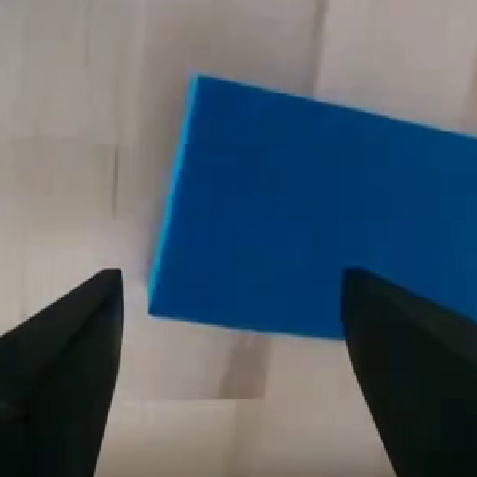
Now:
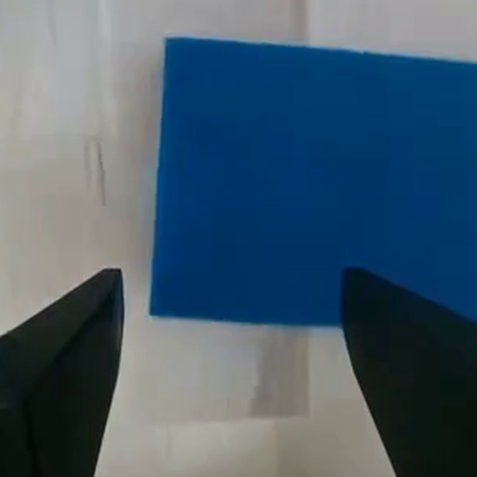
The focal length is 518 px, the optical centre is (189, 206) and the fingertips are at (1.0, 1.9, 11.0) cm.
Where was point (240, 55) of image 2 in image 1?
[258, 99]
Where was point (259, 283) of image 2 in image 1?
[246, 294]
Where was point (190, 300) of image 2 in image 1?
[187, 304]
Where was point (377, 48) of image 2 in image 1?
[372, 108]
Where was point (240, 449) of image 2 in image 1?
[204, 423]
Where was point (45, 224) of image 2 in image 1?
[59, 220]
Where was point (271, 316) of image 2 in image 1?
[256, 322]
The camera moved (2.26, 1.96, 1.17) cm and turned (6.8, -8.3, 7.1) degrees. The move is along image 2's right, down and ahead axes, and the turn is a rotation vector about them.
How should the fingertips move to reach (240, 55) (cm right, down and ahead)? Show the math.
Same point in image 1: (258, 99)
Lens distortion: small
Corrected for the turn = (258, 99) rotated by (-6.8, 8.3, -7.1) degrees = (324, 147)
Disparity in y = 147 - 55 = 92 px
Pixels from centre = 147 - 206 = -59 px
Depth = (focal length · move down - pixels from centre · move ahead) / disparity = (518 · 1.96 - (-59) · 1.17) / 92 = (1015.28 - (-69.03)) / 92 = 1084.31 / 92 = 11.8 cm
Right of the camera = (x - centre x) · depth / focal length = (240 - 189) · 11.8 / 518 = 1.2 cm
Down from the camera = (y - centre y) · depth / focal length = (55 - 206) · 11.8 / 518 = -3.4 cm
From the fingertips = (right, down, depth) - fingertips = (1.2, -3.4, 11.8) - (1.0, 1.9, 11.0) = (0.2, -5.3, 0.8) cm
Is that point where the fingertips would close? no
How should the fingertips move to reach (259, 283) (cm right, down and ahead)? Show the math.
Same point in image 1: (246, 294)
Lens distortion: small
Corrected for the turn = (246, 294) rotated by (-6.8, 8.3, -7.1) degrees = (341, 349)
Disparity in x = 341 - 259 = 82 px
Pixels from centre = 341 - 189 = 152 px
Depth = (focal length · move right - pixels from centre · move ahead) / disparity = (518 · 2.26 - 152 · 1.17) / 82 = (1170.68 - 177.84) / 82 = 992.84 / 82 = 12.1 cm
Right of the camera = (x - centre x) · depth / focal length = (259 - 189) · 12.1 / 518 = 1.6 cm
Down from the camera = (y - centre y) · depth / focal length = (283 - 206) · 12.1 / 518 = 1.8 cm
From the fingertips = (right, down, depth) - fingertips = (1.6, 1.8, 12.1) - (1.0, 1.9, 11.0) = (0.6, -0.1, 1.1) cm
Is that point where the fingertips would close? maybe
